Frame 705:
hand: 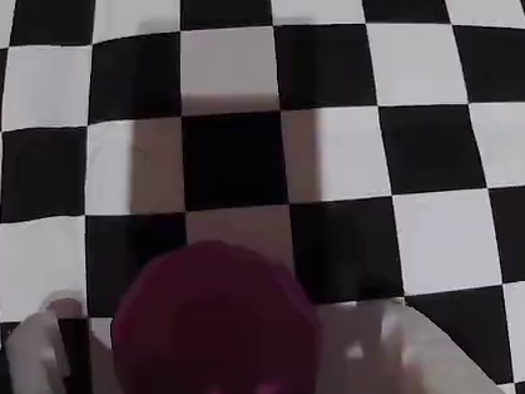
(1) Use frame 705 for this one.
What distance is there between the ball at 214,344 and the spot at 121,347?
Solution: 1.6 centimetres.
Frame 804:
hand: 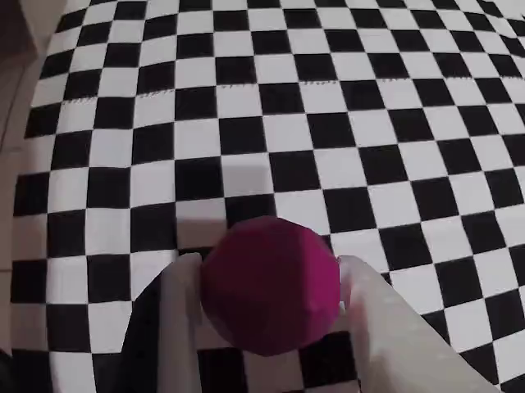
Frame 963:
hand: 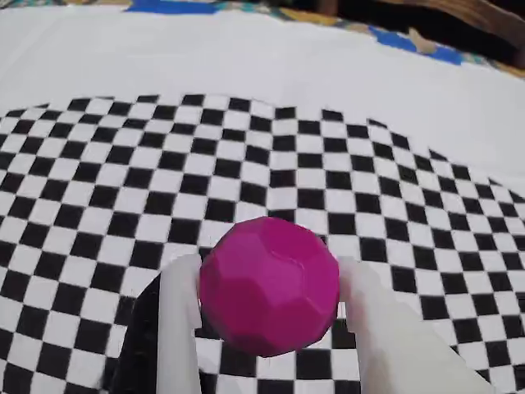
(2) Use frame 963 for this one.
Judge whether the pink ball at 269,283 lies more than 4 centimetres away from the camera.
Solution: Yep.
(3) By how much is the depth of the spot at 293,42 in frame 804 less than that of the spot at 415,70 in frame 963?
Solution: 26.3 centimetres.
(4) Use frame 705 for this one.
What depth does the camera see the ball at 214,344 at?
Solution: 9.9 centimetres.
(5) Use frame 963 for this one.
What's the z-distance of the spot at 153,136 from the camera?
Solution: 32.5 centimetres.
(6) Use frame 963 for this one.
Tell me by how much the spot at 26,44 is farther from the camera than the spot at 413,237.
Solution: 9.8 centimetres.
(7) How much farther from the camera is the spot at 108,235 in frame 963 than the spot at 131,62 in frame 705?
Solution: 11.1 centimetres.
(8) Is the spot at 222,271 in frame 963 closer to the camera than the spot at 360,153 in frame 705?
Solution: Yep.
